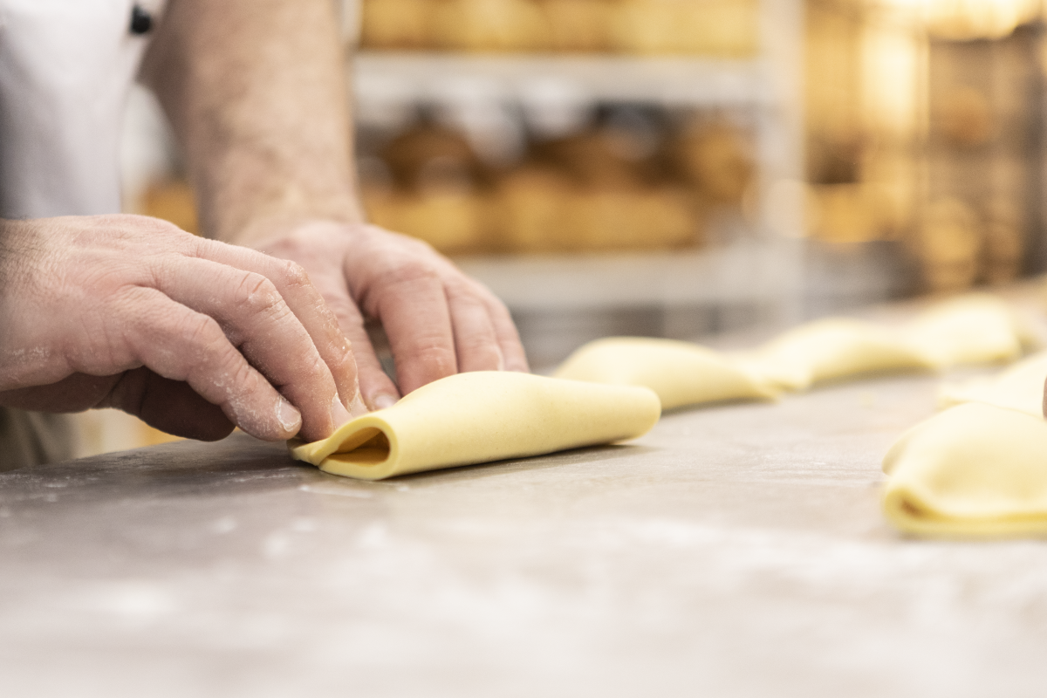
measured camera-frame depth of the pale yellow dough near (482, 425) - 20.4 inches.
